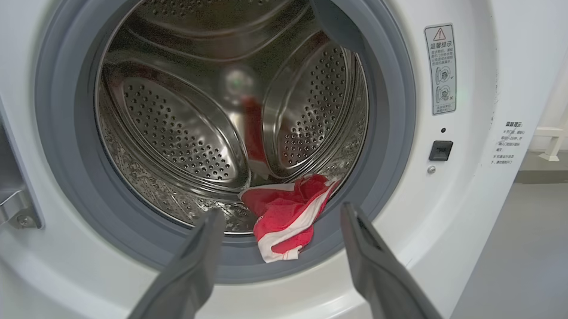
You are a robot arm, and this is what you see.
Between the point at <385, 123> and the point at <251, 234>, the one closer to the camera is the point at <385, 123>.
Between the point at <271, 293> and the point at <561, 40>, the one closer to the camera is the point at <561, 40>.
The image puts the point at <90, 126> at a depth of 0.275 m.
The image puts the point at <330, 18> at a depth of 0.254 m.
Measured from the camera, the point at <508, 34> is 0.243 m away.
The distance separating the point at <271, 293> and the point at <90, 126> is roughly 0.268 m.
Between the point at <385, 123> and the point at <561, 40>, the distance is 0.175 m.
